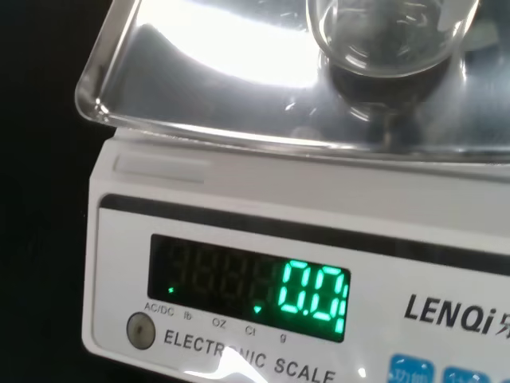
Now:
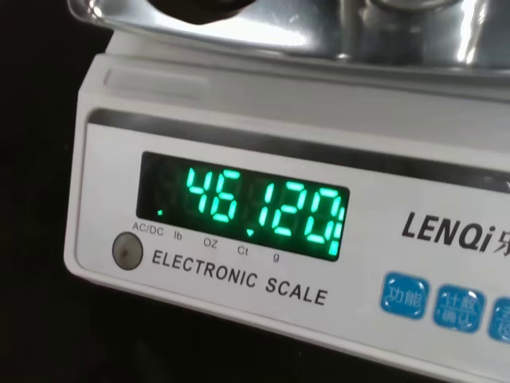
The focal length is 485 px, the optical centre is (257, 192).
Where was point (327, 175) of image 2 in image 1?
[328, 257]
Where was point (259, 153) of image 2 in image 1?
[262, 235]
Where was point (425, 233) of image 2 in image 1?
[428, 315]
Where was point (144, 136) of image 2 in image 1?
[153, 220]
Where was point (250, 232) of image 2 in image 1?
[257, 309]
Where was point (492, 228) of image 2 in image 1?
[493, 311]
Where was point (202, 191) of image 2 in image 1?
[210, 269]
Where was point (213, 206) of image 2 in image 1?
[221, 284]
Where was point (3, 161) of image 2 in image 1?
[24, 235]
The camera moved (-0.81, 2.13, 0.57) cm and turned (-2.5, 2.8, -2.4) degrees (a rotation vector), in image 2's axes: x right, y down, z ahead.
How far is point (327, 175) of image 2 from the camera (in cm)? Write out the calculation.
Match in image 1: (328, 257)
Lens distortion: small
With the camera's turn undone = (328, 257) rotated by (2.5, -2.8, 2.4) degrees = (301, 238)
Parallax in y = 238 - 175 = 63 px
Pixels from centre = 238 - 192 = 46 px
Depth = (focal length × move down - pixels from centre × move ahead) / parallax = (485 × 2.13 - 46 × 0.57) / 63 = (1033.05 - 26.22) / 63 = 1006.83 / 63 = 16.0 cm
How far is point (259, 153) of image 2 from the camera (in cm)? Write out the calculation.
Match in image 1: (262, 235)
Lens distortion: small
With the camera's turn undone = (262, 235) rotated by (2.5, -2.8, 2.4) degrees = (237, 213)
Parallax in y = 213 - 153 = 60 px
Pixels from centre = 213 - 192 = 21 px
Depth = (focal length × move down - pixels from centre × move ahead) / parallax = (485 × 2.13 - 21 × 0.57) / 60 = (1033.05 - 11.97) / 60 = 1021.08 / 60 = 17.0 cm
